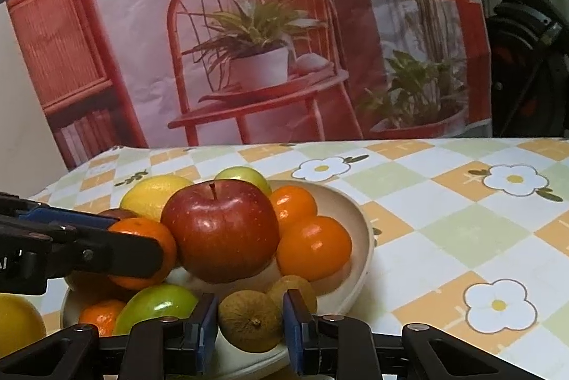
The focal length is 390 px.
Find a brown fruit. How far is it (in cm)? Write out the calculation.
Location: (250, 319)
Edge pixels: (249, 290), (251, 353)
Size in the image = √((251 - 249)² + (353 - 290)²) = 63 px
True size ≈ 2.3 cm
Depth = focal length × true size / size in the image = 390 × 2.3 / 63 = 14.2 cm
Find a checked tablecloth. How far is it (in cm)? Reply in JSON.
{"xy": [529, 236], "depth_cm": 19.7}
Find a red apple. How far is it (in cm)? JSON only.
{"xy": [221, 229], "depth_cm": 20.8}
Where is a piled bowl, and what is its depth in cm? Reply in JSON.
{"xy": [351, 211], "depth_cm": 23.6}
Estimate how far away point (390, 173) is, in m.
0.323
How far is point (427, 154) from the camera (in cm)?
33.7
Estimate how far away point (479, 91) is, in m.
1.014
